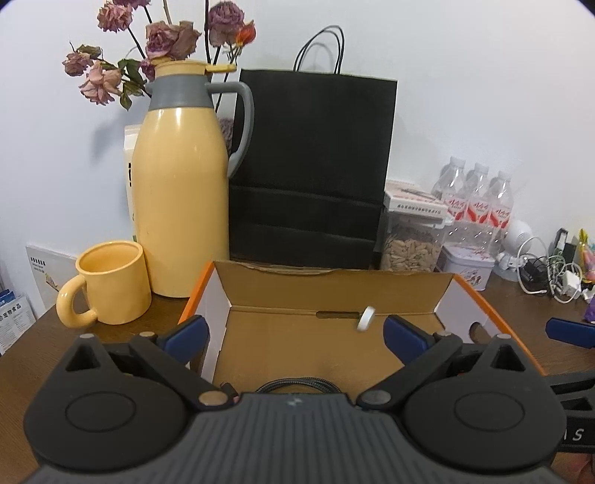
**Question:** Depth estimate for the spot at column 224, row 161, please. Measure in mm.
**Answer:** 333 mm

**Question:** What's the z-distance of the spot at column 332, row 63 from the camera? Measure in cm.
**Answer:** 43.5 cm

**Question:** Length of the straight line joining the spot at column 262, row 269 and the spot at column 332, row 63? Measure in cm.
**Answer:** 40.3 cm

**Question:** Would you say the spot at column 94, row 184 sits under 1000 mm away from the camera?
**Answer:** Yes

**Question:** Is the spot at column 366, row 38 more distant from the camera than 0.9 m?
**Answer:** No

